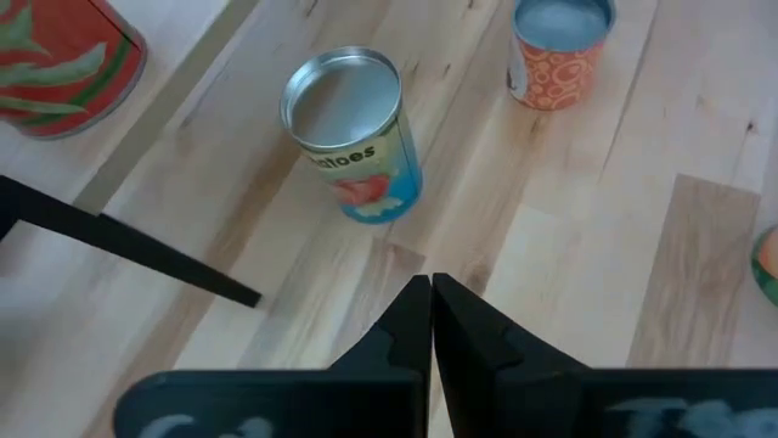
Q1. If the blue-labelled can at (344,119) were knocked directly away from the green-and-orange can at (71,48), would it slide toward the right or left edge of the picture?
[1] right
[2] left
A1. [1] right

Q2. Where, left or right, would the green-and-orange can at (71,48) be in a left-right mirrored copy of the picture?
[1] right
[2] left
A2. [1] right

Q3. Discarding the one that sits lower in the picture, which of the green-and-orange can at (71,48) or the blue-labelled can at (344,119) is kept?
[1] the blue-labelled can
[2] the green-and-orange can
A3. [2] the green-and-orange can

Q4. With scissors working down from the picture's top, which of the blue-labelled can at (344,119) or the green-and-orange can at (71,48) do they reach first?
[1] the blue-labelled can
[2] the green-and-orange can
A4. [2] the green-and-orange can

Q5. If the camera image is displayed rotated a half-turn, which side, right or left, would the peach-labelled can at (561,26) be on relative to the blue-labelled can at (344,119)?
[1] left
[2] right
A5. [1] left

